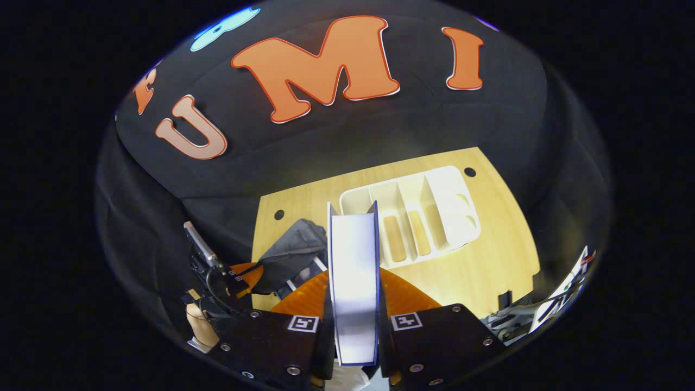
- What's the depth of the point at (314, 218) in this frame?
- 71.0 centimeters
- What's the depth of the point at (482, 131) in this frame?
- 53.2 centimeters
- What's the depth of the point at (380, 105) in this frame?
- 43.7 centimeters
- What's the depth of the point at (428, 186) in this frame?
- 45.1 centimeters
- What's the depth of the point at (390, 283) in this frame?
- 10.7 centimeters
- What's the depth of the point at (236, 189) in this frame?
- 73.5 centimeters
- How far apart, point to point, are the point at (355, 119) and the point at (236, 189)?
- 66.6 centimeters
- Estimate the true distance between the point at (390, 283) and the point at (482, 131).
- 81.0 centimeters
